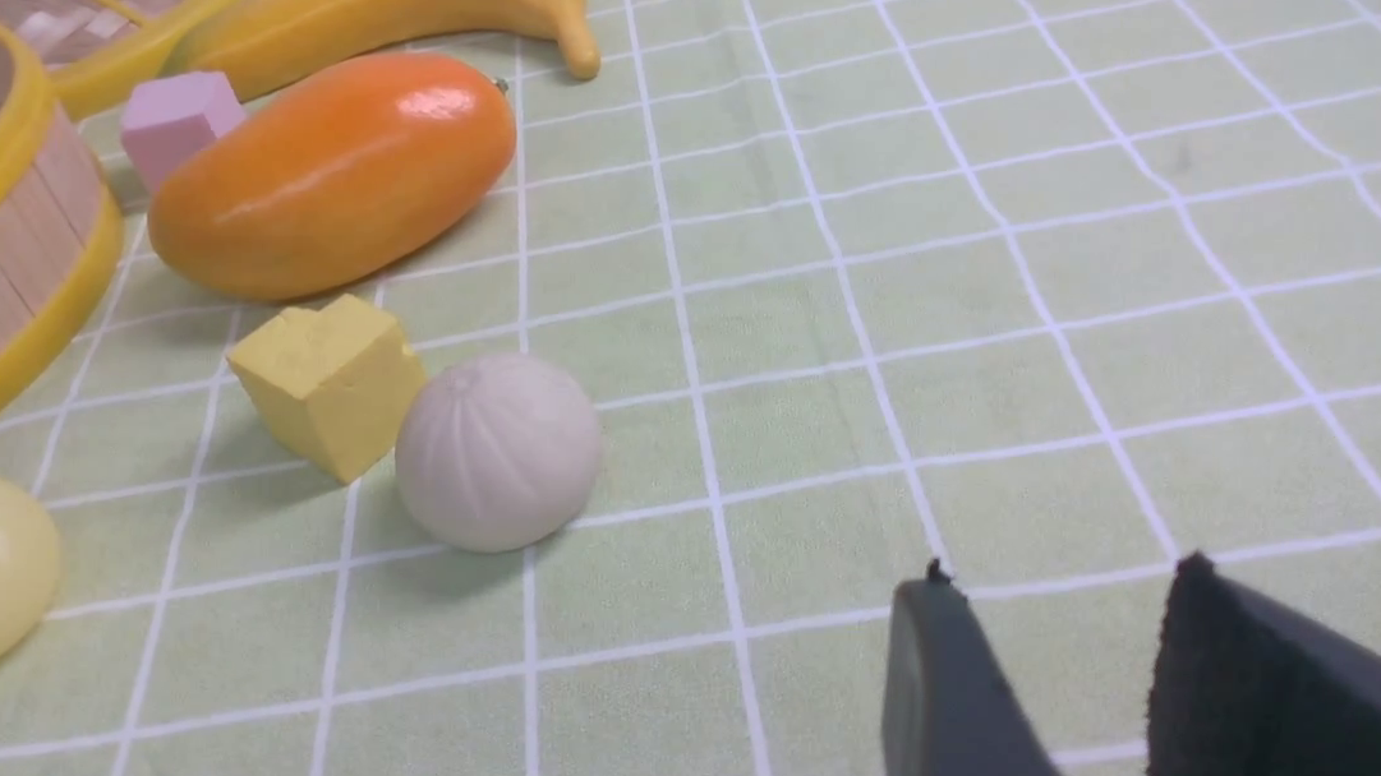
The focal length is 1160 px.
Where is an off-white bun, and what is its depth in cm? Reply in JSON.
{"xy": [502, 426], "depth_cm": 27.1}
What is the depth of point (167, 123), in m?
0.419
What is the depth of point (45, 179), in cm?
38.7
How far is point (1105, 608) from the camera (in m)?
0.250
